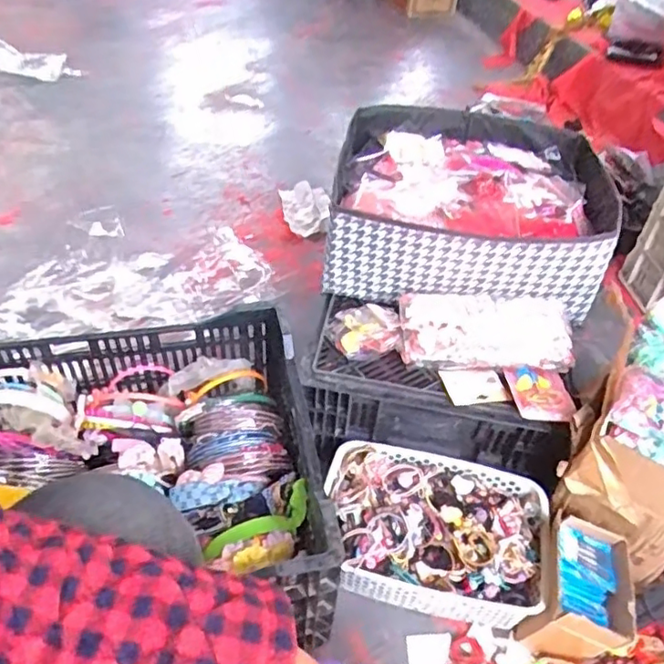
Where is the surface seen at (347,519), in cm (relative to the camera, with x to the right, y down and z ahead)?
(2.0, 24.4, 78.4)

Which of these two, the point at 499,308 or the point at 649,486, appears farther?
the point at 499,308

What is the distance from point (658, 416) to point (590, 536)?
0.197 metres

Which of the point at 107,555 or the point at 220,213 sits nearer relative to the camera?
the point at 107,555

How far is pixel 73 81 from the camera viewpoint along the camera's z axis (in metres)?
1.963

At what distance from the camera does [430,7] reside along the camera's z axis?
7.819ft

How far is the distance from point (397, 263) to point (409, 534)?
37.0cm

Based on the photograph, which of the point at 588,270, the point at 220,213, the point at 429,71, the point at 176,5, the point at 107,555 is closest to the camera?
the point at 107,555

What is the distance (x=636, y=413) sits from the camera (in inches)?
27.37

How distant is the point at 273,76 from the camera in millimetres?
2089

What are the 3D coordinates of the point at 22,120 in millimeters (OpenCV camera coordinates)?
(-919, -626, 1788)

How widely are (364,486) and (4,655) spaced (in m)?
0.608

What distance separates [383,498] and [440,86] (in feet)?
5.885

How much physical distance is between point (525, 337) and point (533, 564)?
0.292m

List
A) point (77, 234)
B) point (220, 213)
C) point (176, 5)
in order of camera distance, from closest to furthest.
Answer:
point (77, 234)
point (220, 213)
point (176, 5)

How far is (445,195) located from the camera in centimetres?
86.1

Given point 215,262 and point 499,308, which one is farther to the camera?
point 215,262

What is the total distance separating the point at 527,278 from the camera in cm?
85.2

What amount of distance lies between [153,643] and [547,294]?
2.455ft

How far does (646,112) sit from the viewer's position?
164.4 cm

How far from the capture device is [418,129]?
3.475ft

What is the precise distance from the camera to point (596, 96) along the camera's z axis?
1.842m

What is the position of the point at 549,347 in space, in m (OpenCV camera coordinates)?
(0.294, 0.020, 0.815)
